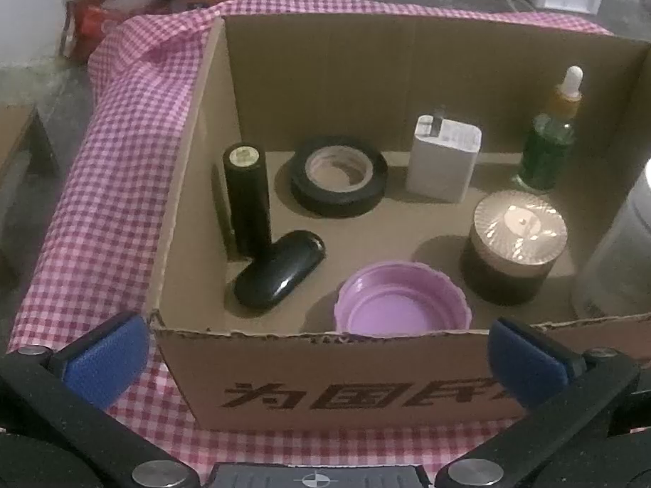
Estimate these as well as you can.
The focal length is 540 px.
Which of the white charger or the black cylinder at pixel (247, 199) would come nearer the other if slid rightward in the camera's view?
the black cylinder

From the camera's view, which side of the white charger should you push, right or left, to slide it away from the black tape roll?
left

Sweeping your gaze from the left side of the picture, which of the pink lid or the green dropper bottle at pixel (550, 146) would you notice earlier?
the pink lid

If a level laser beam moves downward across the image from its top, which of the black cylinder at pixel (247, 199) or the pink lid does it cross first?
the black cylinder

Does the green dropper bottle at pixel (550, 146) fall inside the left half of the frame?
no

